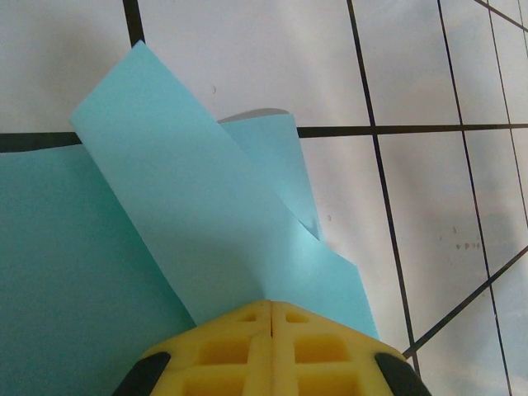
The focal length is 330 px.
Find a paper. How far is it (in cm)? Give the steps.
Pixel: (228, 245)
Edge pixels: (165, 276), (266, 180)
Size in the image = sqrt((266 - 165)^2 + (276 - 180)^2) = 139 px
Physical size ≈ 3.6 cm
Depth = focal length * physical size / size in the image = 330 * 3.6 / 139 = 8.5 cm
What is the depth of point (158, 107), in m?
0.075
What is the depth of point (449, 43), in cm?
20.9
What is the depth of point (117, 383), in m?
0.073
